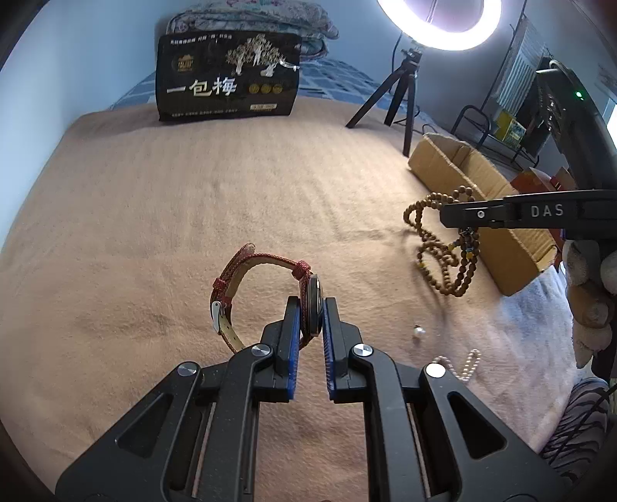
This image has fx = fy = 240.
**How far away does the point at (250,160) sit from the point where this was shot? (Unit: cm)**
27.3

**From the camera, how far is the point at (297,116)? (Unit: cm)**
38.7

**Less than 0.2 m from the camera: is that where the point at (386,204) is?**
No.

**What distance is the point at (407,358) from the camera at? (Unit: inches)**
6.3

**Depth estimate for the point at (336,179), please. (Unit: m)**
0.281

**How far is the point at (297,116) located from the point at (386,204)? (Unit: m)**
0.245

